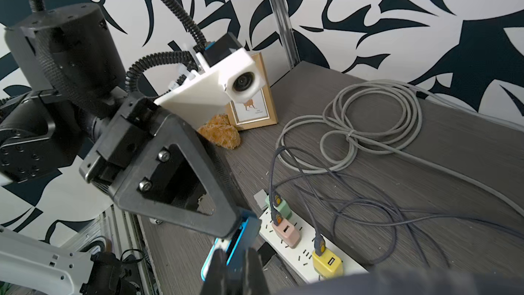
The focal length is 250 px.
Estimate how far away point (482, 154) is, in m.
0.44
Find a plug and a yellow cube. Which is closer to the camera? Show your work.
Plug: pixel (285, 229), depth ≈ 43.8 cm
Yellow cube: pixel (327, 263), depth ≈ 36.2 cm
Comparison: 36.2 < 43.8
Answer: yellow cube
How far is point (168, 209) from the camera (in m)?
0.15
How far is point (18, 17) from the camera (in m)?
0.51
